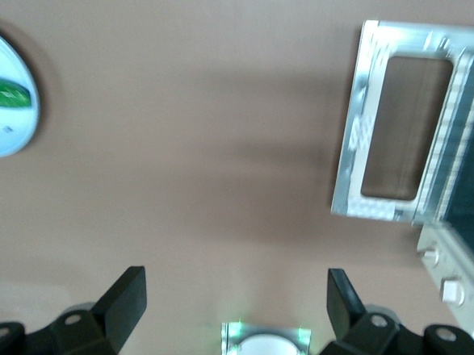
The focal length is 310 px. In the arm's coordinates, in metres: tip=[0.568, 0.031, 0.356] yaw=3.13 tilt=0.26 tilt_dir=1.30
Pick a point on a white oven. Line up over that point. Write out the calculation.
White oven: pixel (428, 160)
Where the gripper would land: (271, 109)
Offset right in the image ~ 0.239 m
Offset up in the image ~ -0.072 m
Image right, in the arm's axes = (cos(yaw), sin(yaw)) = (cos(3.13), sin(3.13)) = (-1.000, 0.012)
Image up, in the arm's axes = (-sin(yaw), cos(yaw)) = (-0.012, -1.000)
Move = offset right * image right + offset up * image up = 0.239 * (-1.000, 0.012) + (-0.072) * (-0.012, -1.000) = (-0.238, 0.075) m
Target = tip + move = (0.568, 0.031) + (-0.238, 0.075) = (0.330, 0.106) m
Length of the move = sqrt((-0.238)**2 + 0.075**2) = 0.250 m
Lined up already (within 0.02 m)? 0.250 >= 0.02, so no
